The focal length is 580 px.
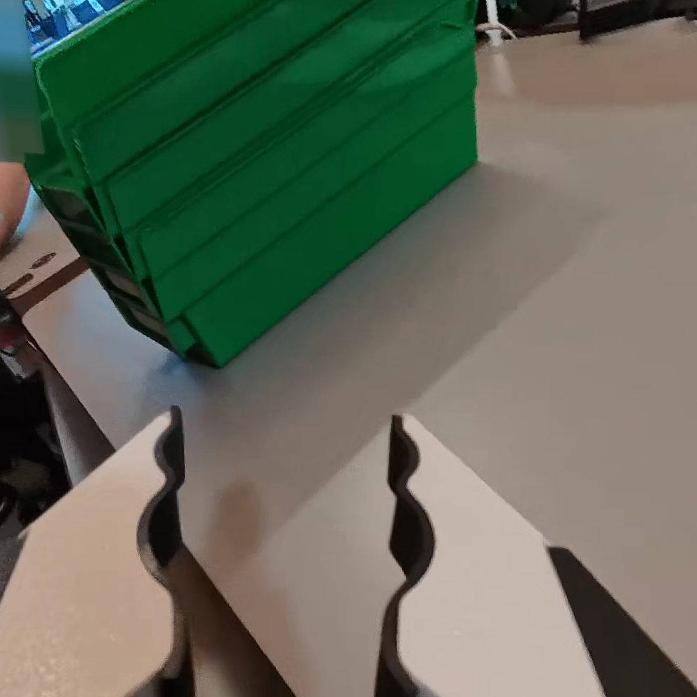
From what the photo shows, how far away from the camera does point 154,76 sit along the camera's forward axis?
0.31m

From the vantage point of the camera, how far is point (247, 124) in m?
0.35

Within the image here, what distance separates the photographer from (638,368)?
26.8 centimetres

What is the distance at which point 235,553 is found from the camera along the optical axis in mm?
252

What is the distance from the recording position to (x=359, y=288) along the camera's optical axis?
1.336 ft

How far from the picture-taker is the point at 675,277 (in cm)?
31.0

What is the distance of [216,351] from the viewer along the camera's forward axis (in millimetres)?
376

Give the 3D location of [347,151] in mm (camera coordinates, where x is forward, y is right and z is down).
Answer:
(401, -6, -116)

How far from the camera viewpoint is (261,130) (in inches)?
14.02

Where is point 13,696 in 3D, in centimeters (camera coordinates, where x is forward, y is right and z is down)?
(5.6, -3.9, 4.0)

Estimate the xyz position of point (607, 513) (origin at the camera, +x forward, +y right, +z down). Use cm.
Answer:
(21.4, 9.3, 6.4)

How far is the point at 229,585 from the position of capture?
237mm
